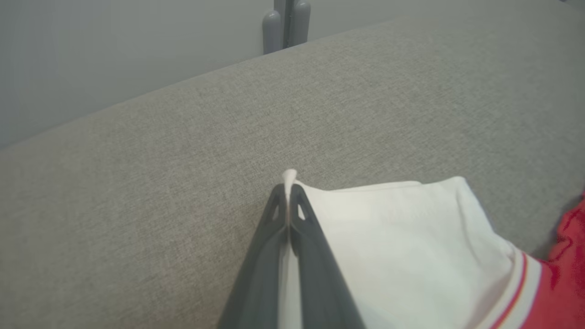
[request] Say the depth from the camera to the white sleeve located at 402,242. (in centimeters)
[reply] Approx. 11.8 centimeters
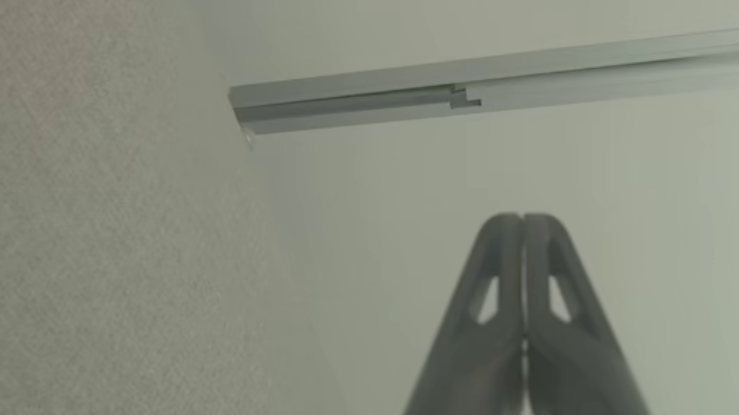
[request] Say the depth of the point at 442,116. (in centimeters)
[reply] Approx. 76.3 centimeters
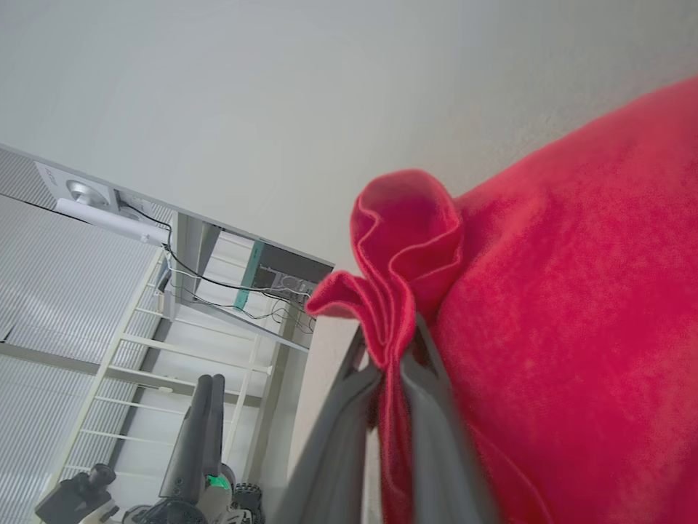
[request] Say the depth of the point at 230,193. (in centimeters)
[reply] Approx. 97.8 centimeters
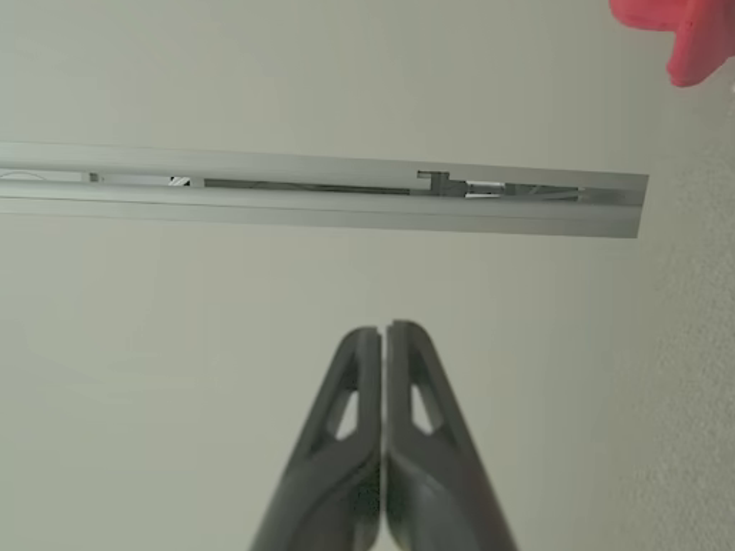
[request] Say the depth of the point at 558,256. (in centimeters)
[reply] Approx. 77.4 centimeters
